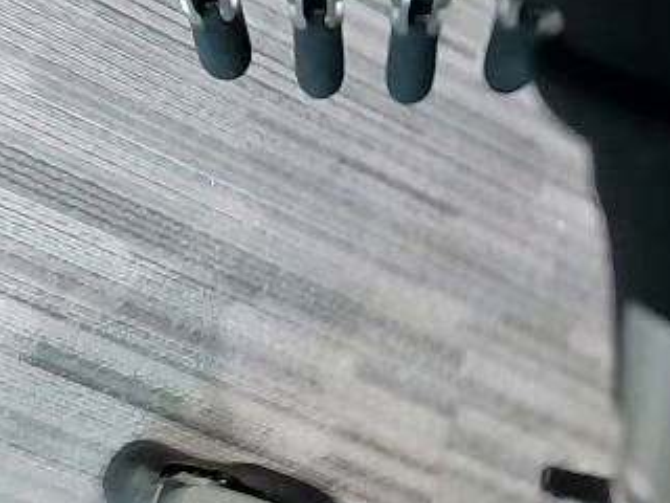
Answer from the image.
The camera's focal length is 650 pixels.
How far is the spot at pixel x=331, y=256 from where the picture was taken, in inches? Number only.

21.7

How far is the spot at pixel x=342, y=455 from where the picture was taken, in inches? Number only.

20.8

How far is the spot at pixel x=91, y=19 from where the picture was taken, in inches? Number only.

21.3

